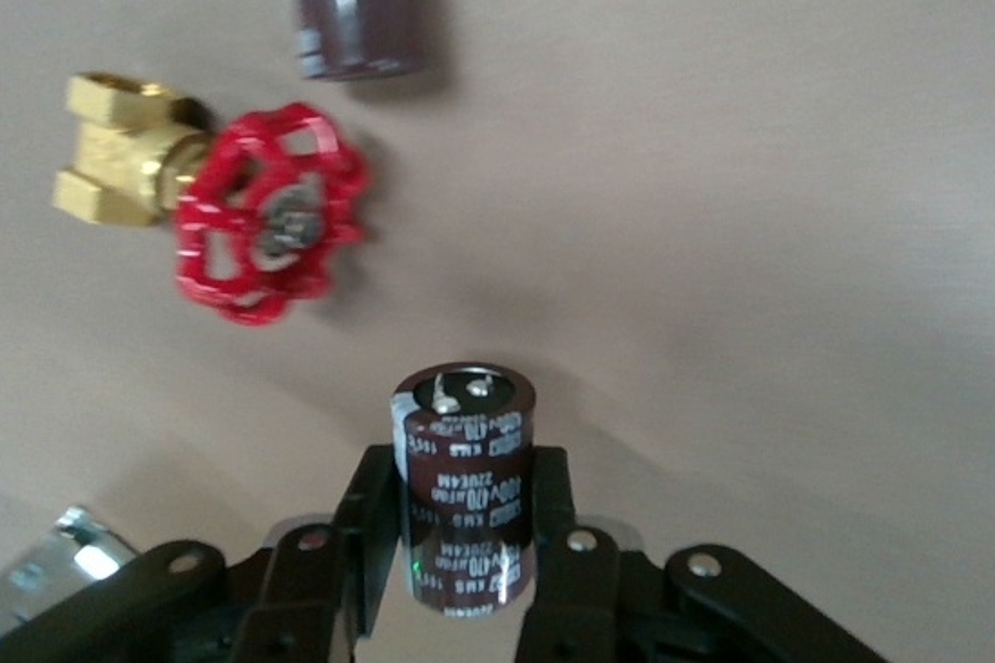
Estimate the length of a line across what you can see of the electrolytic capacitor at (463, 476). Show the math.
Real size ≈ 5.3 cm
Edges: (463, 363), (463, 614)
Size in the image = 614 - 363 = 251 px
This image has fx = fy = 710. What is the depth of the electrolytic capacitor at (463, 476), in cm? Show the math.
Distance from the camera = focal length * real size / size in the image = 710 * 5.3 / 251 = 15.0 cm
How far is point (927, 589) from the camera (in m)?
0.185
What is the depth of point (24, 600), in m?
0.196
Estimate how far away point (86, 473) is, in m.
0.217
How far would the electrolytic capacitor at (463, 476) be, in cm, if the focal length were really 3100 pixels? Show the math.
Distance from the camera = focal length * real size / size in the image = 3100 * 5.3 / 251 = 65.5 cm
